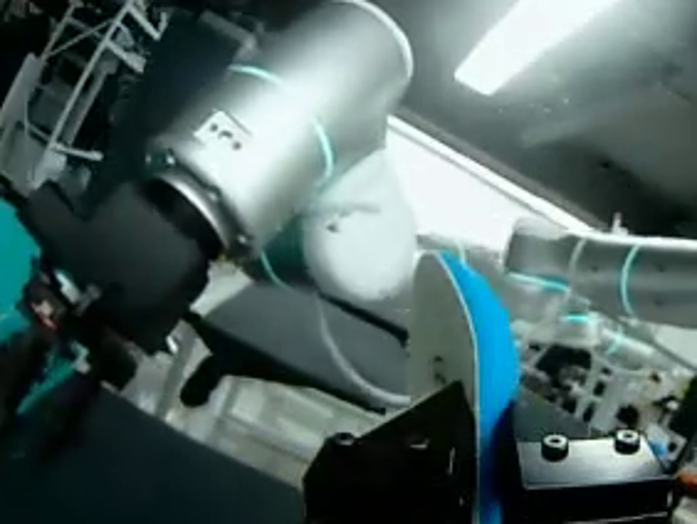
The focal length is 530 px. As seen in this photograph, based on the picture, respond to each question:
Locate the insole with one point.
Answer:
(465,337)

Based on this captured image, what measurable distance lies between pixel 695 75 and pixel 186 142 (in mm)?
2900

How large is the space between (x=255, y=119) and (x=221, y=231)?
6.5 centimetres

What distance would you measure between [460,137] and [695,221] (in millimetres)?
2350

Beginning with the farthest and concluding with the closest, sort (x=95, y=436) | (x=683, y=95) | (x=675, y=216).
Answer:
(x=675, y=216), (x=683, y=95), (x=95, y=436)

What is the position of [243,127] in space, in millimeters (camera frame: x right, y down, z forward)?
(-62, -73, 285)

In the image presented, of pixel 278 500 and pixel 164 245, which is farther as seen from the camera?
pixel 278 500

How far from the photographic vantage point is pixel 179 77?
70.06 inches

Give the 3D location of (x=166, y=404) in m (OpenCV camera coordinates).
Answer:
(-0.534, 0.404, 1.399)

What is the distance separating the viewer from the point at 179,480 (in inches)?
24.90

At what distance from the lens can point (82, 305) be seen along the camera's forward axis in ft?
0.796

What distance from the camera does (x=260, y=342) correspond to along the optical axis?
59.22 inches

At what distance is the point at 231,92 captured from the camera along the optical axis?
0.297 m

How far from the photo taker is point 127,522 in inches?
19.46

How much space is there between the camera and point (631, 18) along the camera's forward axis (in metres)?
2.336

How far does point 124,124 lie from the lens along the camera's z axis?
178.9 centimetres

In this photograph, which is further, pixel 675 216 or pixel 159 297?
pixel 675 216

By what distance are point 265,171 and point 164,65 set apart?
1760 millimetres
